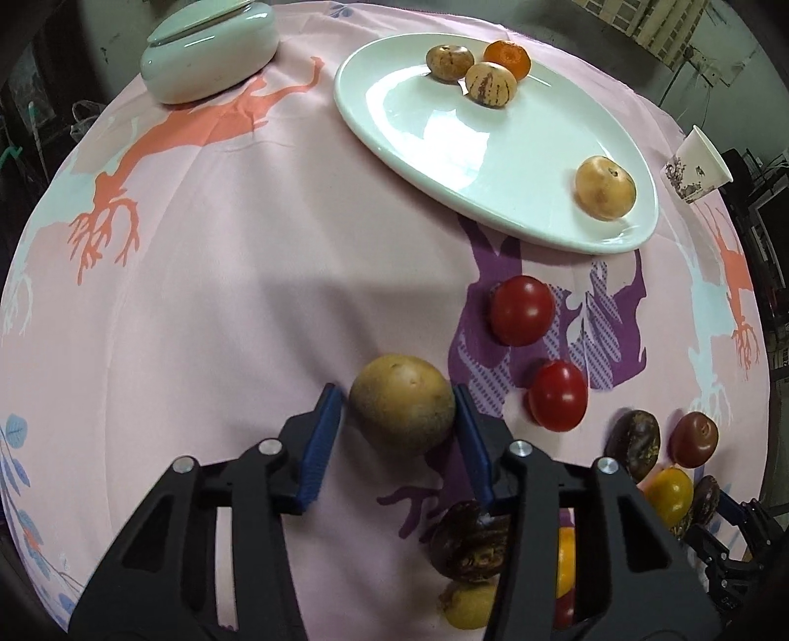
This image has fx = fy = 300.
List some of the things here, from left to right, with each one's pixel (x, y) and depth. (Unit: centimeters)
1. dark brown dried date: [469, 544], 8.9 cm
2. white oval plate: [511, 169], 17.2 cm
3. red cherry tomato: [522, 309], 12.0 cm
4. red cherry tomato: [557, 397], 11.0 cm

